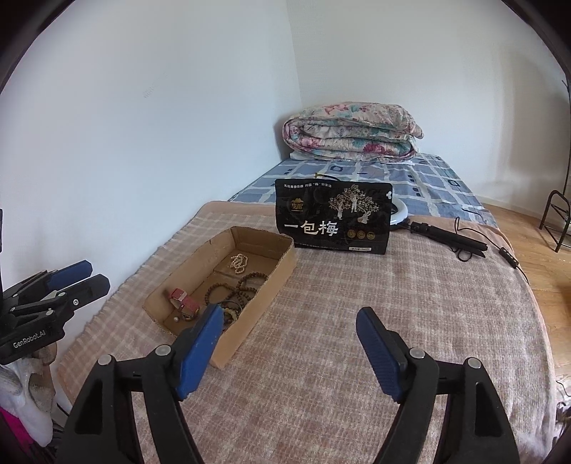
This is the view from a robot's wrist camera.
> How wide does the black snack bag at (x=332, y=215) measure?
14.1 cm
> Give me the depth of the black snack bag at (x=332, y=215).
43.1 cm
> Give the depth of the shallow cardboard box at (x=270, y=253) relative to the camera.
45.2 cm
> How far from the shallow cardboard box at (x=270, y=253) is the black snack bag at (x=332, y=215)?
14.7 cm
